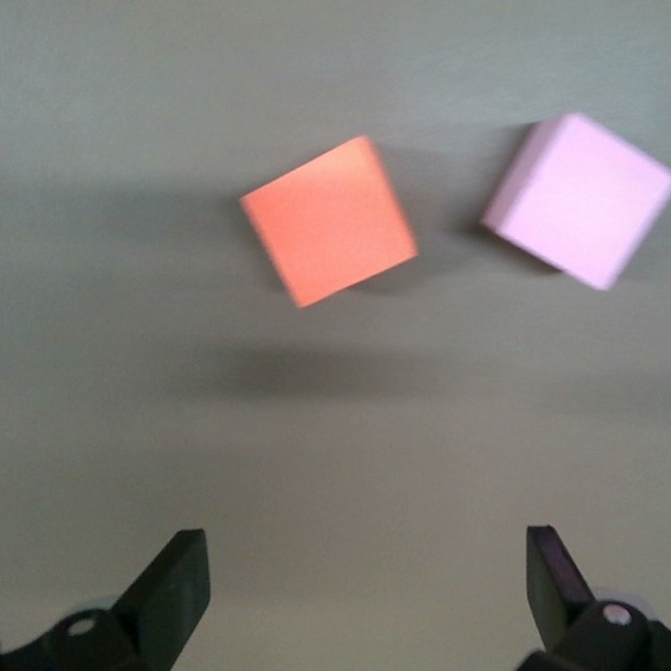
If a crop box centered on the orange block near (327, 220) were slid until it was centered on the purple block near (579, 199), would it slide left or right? Right
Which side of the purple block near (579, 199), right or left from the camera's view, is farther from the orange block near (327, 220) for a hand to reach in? Right
